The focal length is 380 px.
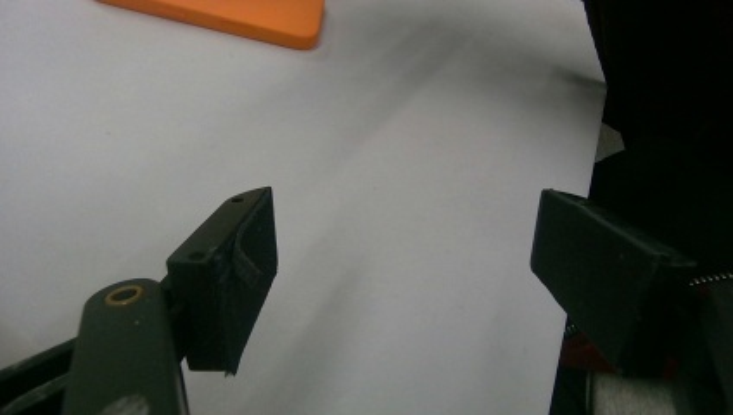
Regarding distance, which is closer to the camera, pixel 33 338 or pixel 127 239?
pixel 33 338

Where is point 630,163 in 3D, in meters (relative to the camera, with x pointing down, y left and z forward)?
(-0.034, -0.202, 0.285)

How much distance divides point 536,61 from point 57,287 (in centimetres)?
37.9

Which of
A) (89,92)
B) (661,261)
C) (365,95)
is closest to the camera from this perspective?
(661,261)

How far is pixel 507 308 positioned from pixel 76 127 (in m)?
0.234

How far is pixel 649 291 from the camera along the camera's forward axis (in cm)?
6.8

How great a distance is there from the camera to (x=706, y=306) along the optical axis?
63mm

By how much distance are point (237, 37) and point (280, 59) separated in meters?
0.035

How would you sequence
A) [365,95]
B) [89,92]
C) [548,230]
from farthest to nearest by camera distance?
[365,95], [89,92], [548,230]

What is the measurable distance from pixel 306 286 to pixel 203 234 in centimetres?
10.0

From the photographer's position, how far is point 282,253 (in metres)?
0.176

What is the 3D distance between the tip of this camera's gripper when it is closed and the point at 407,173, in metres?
0.116

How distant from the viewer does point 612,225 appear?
3.07 inches

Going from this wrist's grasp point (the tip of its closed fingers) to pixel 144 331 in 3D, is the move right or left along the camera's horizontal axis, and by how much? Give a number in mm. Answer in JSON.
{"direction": "left", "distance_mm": 43}

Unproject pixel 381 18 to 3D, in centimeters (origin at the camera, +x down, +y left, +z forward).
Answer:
(-16.3, -1.3, 32.1)

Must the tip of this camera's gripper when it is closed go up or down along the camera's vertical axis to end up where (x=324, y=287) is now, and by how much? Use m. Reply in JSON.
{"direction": "down", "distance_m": 0.035}

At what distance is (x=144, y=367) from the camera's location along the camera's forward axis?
4.9 centimetres

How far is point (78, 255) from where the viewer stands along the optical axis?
0.152 meters

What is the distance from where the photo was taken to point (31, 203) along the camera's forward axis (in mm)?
159

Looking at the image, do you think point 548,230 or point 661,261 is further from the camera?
point 548,230

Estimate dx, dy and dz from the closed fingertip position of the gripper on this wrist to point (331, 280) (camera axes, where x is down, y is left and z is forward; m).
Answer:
(0.032, 0.026, 0.062)

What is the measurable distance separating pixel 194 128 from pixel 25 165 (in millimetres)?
74

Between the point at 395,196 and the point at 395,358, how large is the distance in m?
0.088

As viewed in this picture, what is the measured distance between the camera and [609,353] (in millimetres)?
77

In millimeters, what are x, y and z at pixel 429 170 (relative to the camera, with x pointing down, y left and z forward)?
(-23, -39, 232)

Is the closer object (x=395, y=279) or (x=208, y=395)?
(x=208, y=395)

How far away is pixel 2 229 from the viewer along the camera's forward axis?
15.0 cm
